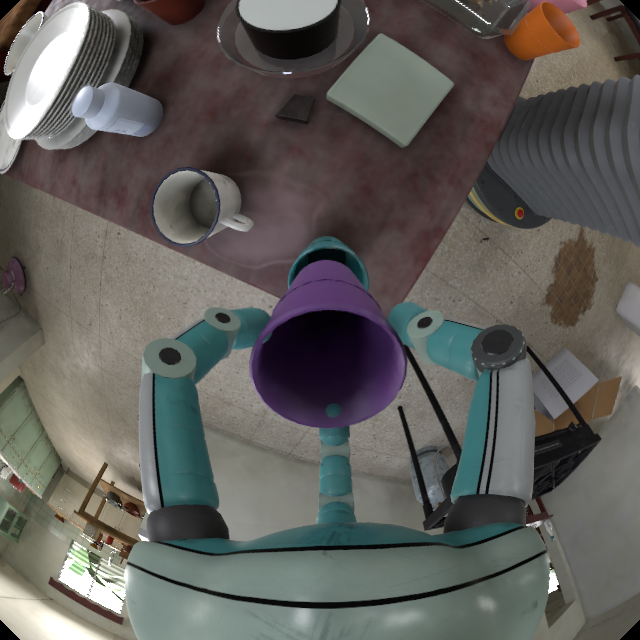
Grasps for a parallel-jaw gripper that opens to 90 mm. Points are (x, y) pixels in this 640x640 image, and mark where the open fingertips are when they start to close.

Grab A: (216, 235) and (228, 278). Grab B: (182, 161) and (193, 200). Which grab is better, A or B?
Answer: B

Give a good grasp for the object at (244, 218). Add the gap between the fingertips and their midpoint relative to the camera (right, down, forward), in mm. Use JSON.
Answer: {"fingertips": [[210, 163], [218, 241]], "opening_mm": 90, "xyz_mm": [-116, -129, 254]}

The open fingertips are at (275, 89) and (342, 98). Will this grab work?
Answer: No

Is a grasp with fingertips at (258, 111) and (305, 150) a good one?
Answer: No

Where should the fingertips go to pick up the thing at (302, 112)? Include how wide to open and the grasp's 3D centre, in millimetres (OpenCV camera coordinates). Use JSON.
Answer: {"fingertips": [[290, 130], [306, 92]], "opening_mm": 55, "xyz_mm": [-26, -252, 249]}

